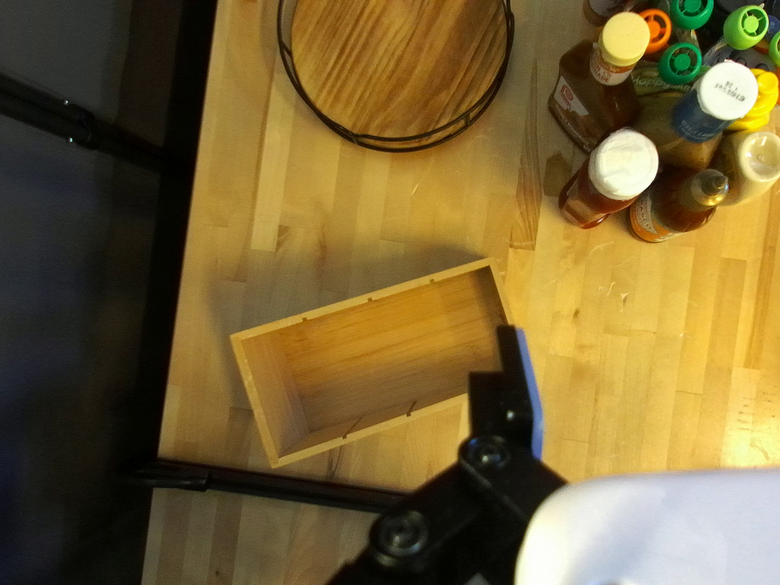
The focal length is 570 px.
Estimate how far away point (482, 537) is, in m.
0.102
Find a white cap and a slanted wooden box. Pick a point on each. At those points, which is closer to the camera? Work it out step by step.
White cap: pixel (624, 157), depth ≈ 46.5 cm
Slanted wooden box: pixel (353, 366), depth ≈ 61.4 cm
Compare the depths: 46.5 < 61.4
Answer: white cap
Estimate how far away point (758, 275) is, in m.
0.607
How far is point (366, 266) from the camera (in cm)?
62.2
